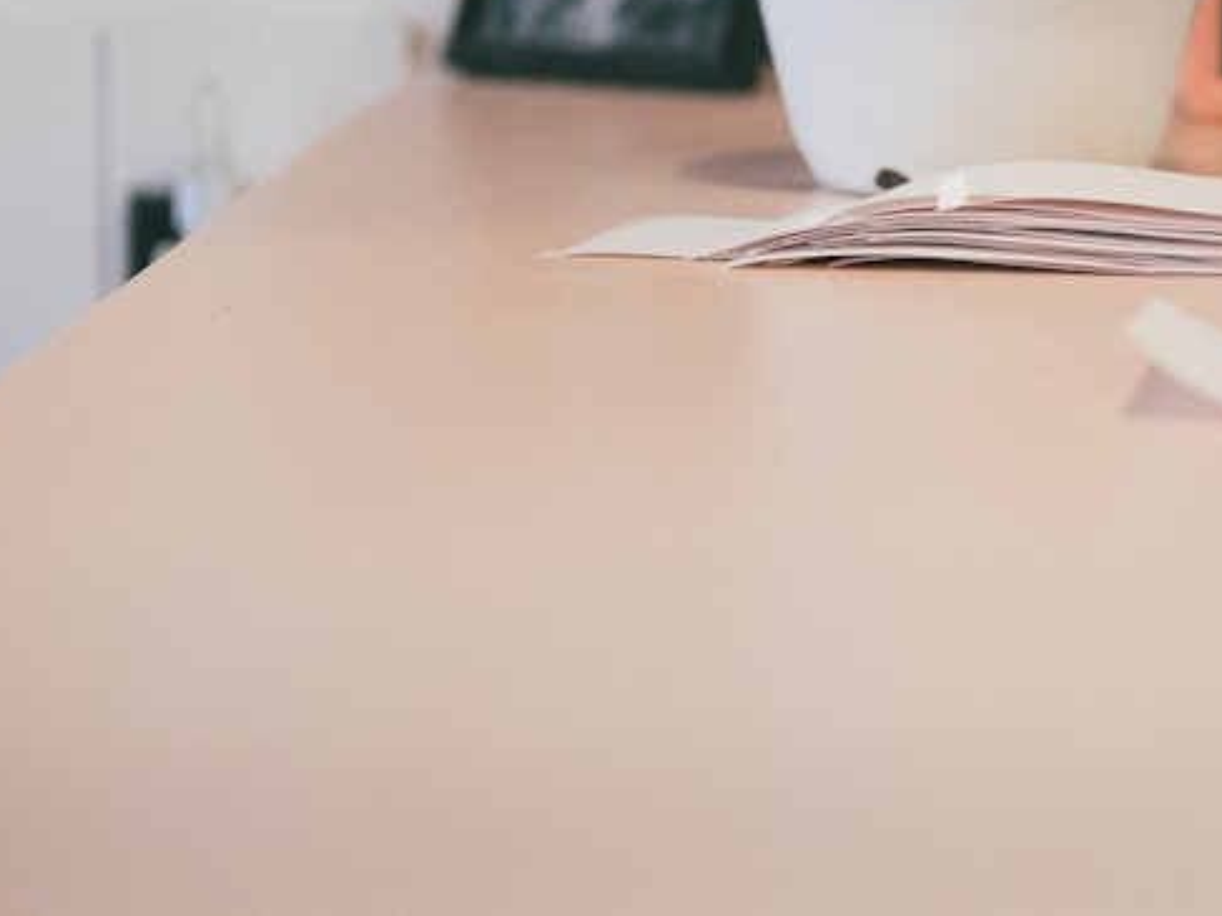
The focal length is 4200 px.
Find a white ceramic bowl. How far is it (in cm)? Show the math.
Location: (974, 41)
Edge pixels: (774, 46), (1185, 31)
Size in the image = √((1185 - 774)² + (46 - 31)²) = 411 px
Actual size ≈ 11.2 cm
Distance from the camera = focal length × actual size / size in the image = 4200 × 11.2 / 411 = 114.5 cm
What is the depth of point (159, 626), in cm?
83.6
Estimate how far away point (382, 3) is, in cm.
151.0
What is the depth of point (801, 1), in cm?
115.7
